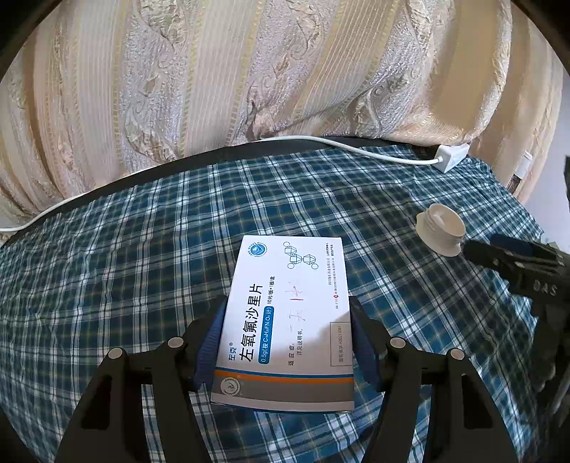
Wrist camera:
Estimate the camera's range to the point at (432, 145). Approx. 296 mm
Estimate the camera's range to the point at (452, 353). Approx. 60 mm
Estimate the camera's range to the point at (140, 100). Approx. 182 mm
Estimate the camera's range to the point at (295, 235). Approx. 188 mm
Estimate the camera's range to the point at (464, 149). Approx. 317 mm
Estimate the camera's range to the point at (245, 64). Approx. 199 mm
